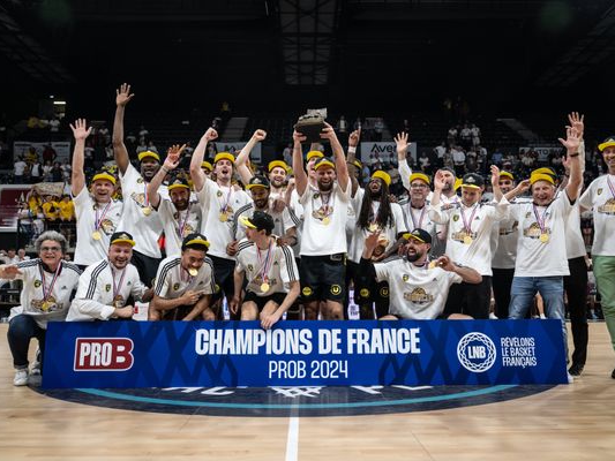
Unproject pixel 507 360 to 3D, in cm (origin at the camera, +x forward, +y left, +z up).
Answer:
(532, -181, -117)

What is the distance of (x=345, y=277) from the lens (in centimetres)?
625

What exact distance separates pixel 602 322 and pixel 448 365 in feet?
32.1

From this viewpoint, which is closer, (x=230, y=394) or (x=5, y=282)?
(x=230, y=394)

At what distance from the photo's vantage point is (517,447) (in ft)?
11.3

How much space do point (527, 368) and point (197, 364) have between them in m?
2.98

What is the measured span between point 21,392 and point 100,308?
1035 mm

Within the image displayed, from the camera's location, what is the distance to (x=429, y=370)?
5.28m

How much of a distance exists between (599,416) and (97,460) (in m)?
3.36

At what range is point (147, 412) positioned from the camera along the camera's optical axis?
14.4ft

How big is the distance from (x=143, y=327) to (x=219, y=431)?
176cm

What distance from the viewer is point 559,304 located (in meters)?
5.67

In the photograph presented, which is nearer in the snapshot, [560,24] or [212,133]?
[212,133]

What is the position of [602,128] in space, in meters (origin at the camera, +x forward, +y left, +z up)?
(27.03, -13.62, 4.71)

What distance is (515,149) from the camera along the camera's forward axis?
23.4m

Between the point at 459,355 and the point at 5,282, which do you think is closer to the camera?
the point at 459,355

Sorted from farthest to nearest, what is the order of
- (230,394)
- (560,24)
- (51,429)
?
(560,24) → (230,394) → (51,429)

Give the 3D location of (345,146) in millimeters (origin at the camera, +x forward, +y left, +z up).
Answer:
(21500, -1390, 3050)

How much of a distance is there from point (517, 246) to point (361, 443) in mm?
3465

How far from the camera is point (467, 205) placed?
6213 millimetres

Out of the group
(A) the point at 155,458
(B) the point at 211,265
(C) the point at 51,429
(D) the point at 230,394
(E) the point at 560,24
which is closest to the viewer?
(A) the point at 155,458

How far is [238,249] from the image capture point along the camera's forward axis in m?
5.95

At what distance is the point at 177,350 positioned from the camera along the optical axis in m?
5.25
